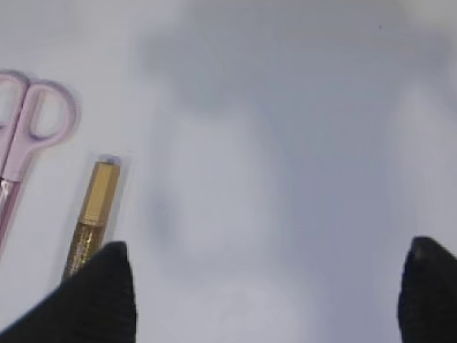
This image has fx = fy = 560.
the scissors forward distance from tips along the gripper's pointing direction:
17.6 cm.
fingertip approach distance the gold glue pen:
14.9 cm.
lateral correction for the gold glue pen:
Left by 8.8 cm.
sideways alignment to the scissors:
Left by 12.8 cm.
